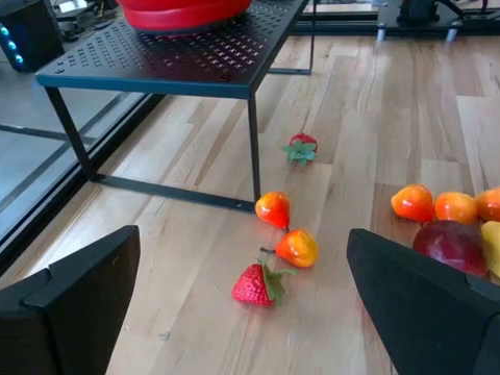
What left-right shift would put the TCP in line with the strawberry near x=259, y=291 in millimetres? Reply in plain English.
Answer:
Measured sideways from the fingers, the position of the strawberry near x=259, y=291 is 22 mm to the right.
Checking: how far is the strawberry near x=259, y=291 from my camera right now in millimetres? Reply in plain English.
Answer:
From the lens, the strawberry near x=259, y=291 is about 252 mm away.
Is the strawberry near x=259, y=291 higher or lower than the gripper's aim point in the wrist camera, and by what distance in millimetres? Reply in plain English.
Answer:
Aligning the fingers with the strawberry near x=259, y=291, as seen in the wrist camera, takes a vertical move of 102 mm down.
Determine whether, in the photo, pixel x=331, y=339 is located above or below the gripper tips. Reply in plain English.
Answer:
In the photo, pixel x=331, y=339 is below the gripper tips.
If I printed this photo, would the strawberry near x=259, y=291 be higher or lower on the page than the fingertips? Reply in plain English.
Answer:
The strawberry near x=259, y=291 is lower in the photo.
